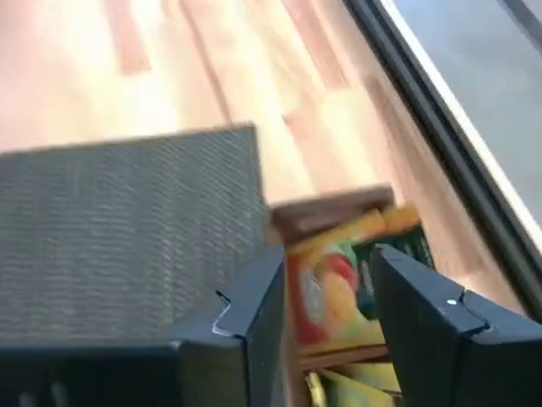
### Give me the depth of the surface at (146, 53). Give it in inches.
13 inches

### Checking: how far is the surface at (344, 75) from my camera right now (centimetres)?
30 centimetres

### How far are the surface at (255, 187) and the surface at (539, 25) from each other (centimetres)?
164 centimetres

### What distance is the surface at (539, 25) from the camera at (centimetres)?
133 centimetres

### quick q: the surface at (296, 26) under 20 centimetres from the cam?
no

